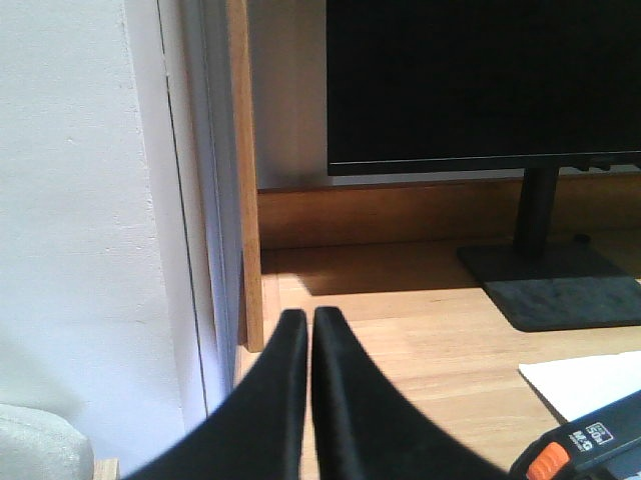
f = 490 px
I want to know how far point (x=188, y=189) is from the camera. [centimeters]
Approximately 43.9 cm
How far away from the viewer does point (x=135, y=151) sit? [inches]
Approximately 14.9 in
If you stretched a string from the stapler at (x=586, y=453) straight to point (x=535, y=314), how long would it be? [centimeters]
Approximately 22.7 cm
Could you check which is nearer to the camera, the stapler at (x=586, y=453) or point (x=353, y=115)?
The stapler at (x=586, y=453)
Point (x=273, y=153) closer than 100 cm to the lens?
Yes
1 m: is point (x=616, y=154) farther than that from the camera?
No
